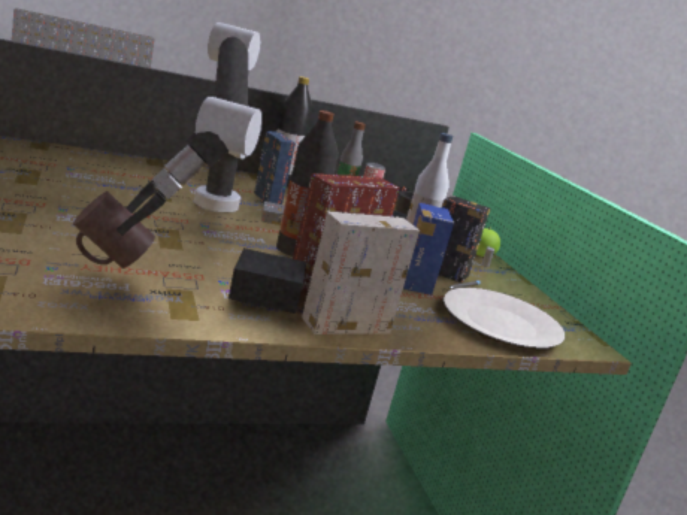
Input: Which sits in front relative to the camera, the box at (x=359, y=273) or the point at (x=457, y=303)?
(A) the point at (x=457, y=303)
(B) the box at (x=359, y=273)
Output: (B)
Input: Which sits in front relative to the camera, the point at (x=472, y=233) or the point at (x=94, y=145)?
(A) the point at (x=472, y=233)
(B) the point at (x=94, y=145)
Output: (A)
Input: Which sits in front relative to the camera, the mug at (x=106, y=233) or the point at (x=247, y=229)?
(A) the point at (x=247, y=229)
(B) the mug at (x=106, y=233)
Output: (B)
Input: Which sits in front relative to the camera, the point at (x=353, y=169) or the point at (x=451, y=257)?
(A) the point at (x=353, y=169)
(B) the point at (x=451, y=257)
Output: (B)
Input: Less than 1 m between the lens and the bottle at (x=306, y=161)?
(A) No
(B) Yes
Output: (A)
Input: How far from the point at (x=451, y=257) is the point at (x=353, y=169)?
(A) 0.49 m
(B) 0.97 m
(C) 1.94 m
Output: (A)
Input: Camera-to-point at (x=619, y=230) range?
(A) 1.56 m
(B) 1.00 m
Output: (A)
